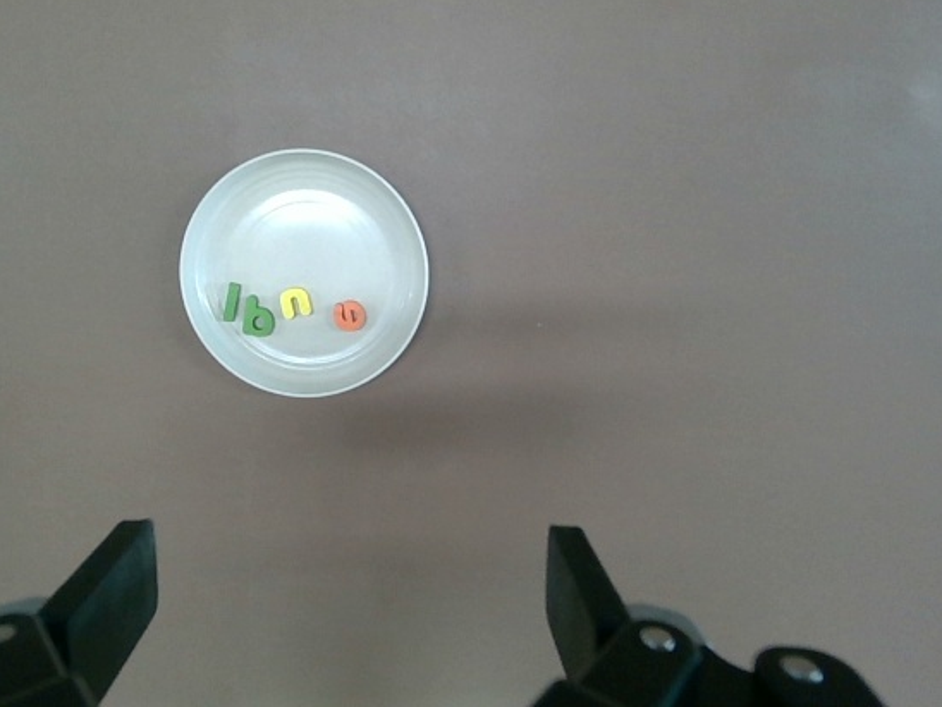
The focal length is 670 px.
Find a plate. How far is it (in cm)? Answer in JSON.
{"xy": [303, 258], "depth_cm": 54.9}
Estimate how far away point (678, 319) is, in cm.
55.3
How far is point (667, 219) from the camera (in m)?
0.543
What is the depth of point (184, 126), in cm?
54.0
